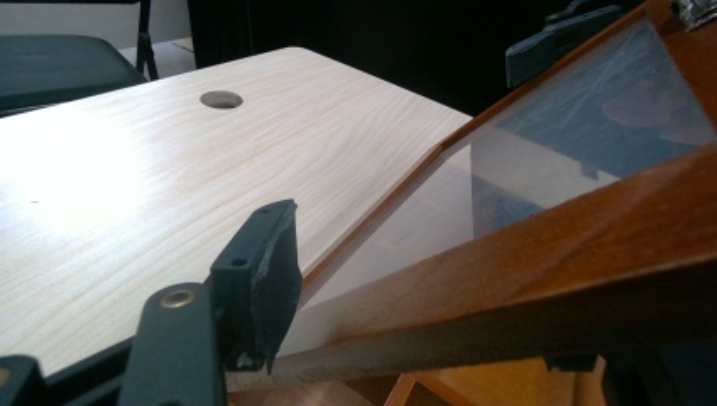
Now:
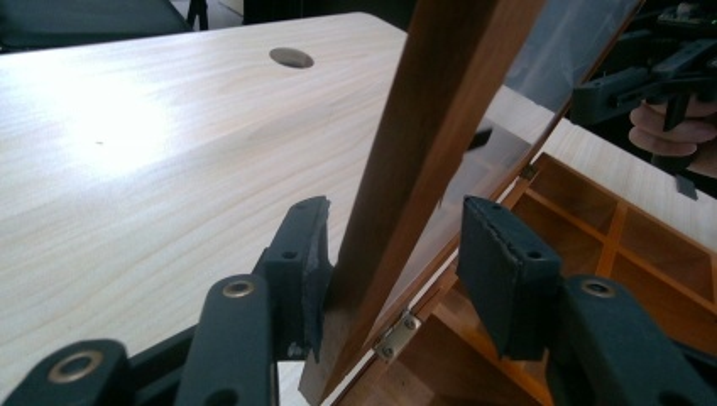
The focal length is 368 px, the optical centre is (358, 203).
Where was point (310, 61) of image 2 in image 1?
[240, 100]
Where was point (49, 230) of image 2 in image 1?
out of view
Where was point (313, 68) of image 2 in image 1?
[242, 106]
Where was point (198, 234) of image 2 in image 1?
[128, 270]
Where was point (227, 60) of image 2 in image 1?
[159, 109]
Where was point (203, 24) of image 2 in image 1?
[152, 69]
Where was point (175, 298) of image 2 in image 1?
[106, 327]
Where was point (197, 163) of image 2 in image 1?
[128, 208]
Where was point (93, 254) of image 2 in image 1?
[30, 300]
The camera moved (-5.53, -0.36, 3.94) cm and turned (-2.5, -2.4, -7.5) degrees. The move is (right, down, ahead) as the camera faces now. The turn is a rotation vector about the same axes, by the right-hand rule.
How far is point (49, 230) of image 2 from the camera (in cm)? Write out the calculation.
Match in image 1: out of view, so can't triangulate
Depth ≈ 19.4 cm
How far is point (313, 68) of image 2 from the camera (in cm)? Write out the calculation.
Match in image 1: (242, 106)
Lens distortion: small
Corrected for the turn = (242, 106) rotated by (2.5, 2.4, 7.5) degrees = (272, 76)
Parallax in x = 272 - 313 = -41 px
Pixels from centre = 272 - 358 = -86 px
Depth = (focal length · move right - pixels from centre · move ahead) / parallax = (368 · (-5.53) - (-86) · 3.94) / (-41) = (-2035.04 - (-338.84)) / (-41) = -1696.2 / (-41) = 41.4 cm
